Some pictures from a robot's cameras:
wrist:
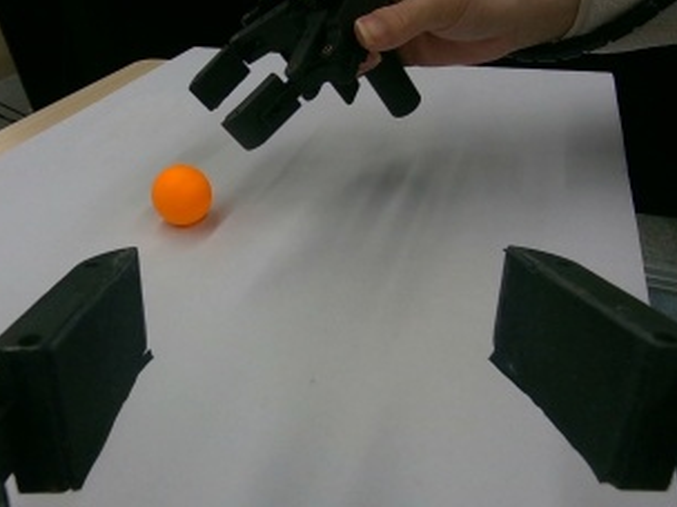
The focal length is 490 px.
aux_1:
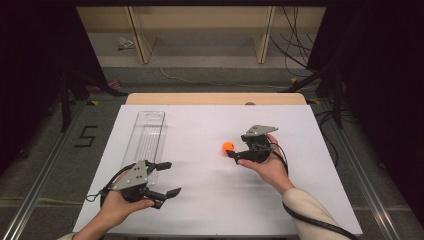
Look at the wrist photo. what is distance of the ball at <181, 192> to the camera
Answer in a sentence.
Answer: That's 31.3 cm.
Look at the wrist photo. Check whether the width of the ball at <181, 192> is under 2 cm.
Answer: No.
